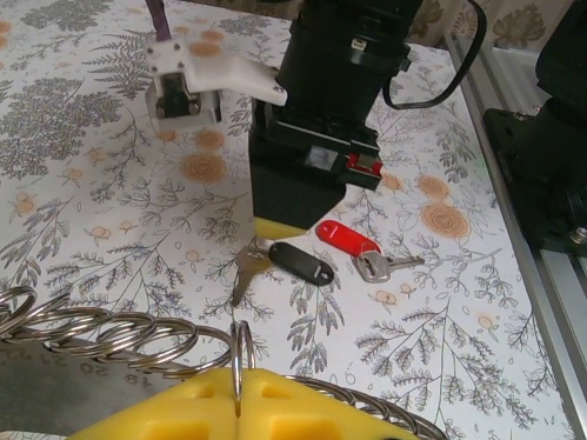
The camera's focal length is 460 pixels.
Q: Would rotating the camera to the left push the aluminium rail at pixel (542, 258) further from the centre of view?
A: Yes
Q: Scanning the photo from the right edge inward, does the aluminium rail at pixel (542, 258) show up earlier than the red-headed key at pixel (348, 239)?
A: Yes
